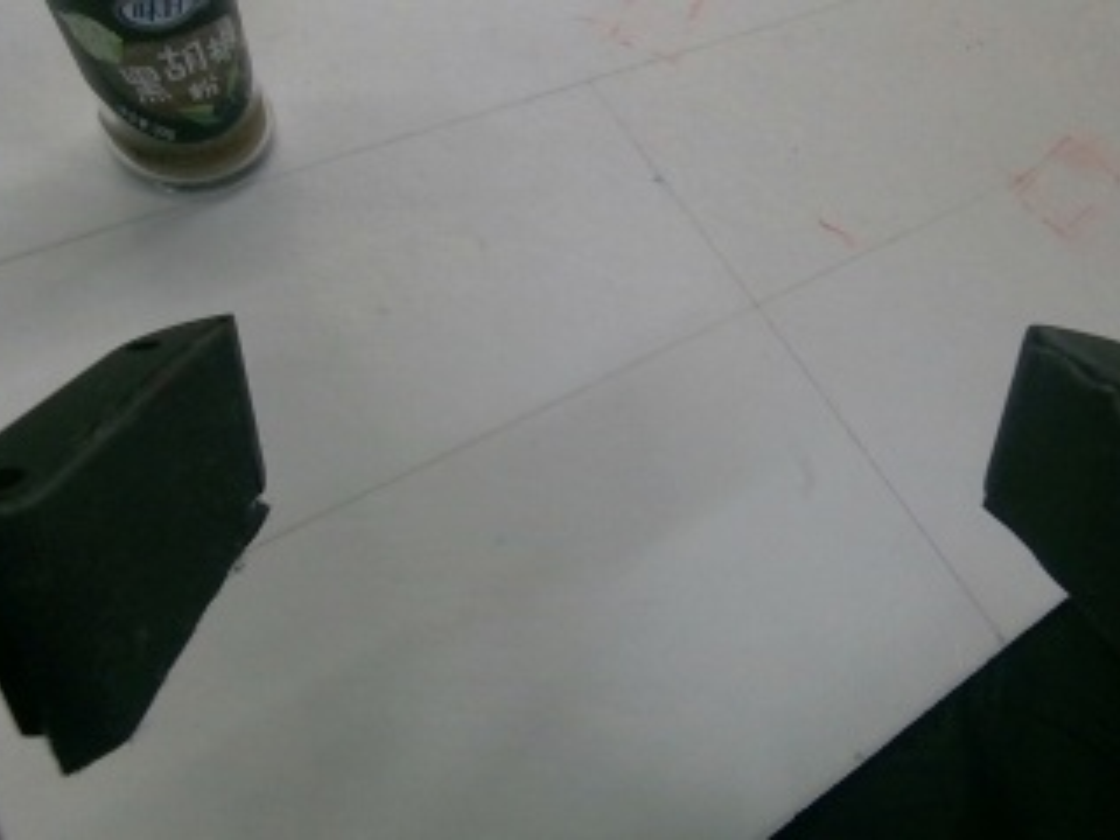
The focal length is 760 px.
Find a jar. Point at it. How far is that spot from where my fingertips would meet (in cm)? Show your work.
Where the fingertips would meet: at (611, 387), depth ≈ 10.8 cm
Jar: at (166, 89), depth ≈ 16.9 cm
Ahead = object depth − fingertip depth = 16.9 − 10.8 = 6.1 cm
Right of the fingertips ≈ -9.7 cm
Down from the fingertips ≈ -7.0 cm
Total distance = √(ahead² + right² + down²) = √(6.1² + (-9.7)² + (-7.0)²) = 13.4 cm
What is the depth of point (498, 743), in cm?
15.8
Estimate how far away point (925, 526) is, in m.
0.197
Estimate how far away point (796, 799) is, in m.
0.164
